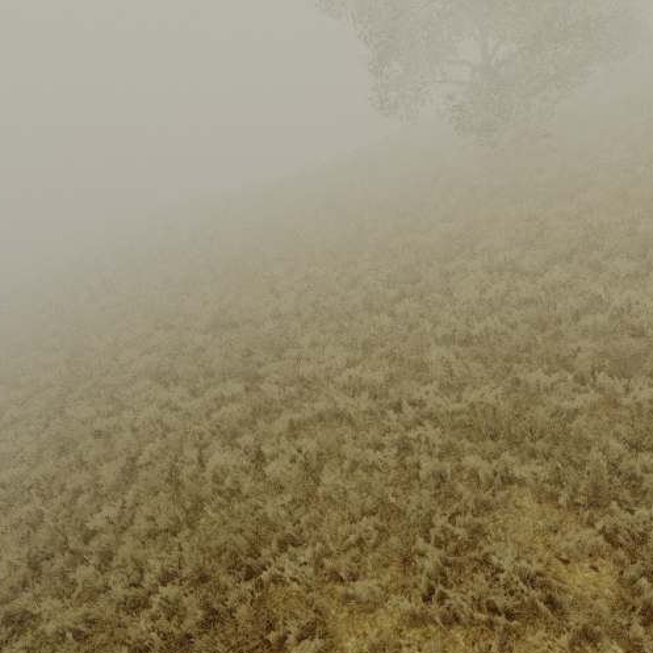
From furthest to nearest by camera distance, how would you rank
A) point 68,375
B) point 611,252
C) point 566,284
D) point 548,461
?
point 68,375 > point 611,252 > point 566,284 > point 548,461

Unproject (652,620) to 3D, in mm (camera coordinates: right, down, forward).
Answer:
(2969, 2683, 3649)

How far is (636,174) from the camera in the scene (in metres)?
11.6

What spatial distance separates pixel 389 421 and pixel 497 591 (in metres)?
3.37

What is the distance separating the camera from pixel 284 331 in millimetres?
11383

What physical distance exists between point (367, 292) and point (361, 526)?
685 cm

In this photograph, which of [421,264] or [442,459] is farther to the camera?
[421,264]

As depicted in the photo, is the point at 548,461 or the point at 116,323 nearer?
the point at 548,461

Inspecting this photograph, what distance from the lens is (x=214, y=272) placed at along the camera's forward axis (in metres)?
18.0

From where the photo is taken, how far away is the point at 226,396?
9.20 metres

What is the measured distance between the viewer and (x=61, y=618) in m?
5.33

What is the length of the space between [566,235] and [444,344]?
433cm

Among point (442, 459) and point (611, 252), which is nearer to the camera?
point (442, 459)

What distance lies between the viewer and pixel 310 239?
16.7m

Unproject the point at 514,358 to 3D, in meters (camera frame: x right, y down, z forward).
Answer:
(3.21, 0.55, 7.16)

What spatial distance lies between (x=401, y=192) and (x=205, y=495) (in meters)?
16.4

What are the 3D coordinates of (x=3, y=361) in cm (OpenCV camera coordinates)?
(-1259, 142, 1630)

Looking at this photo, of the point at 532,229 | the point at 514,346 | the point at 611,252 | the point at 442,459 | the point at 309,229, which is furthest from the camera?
the point at 309,229

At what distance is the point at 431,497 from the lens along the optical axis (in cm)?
498

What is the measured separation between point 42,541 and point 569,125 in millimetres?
21649

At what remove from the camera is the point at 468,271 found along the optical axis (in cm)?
1099

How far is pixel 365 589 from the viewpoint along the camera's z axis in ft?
14.1

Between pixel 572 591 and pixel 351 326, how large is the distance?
23.7 ft
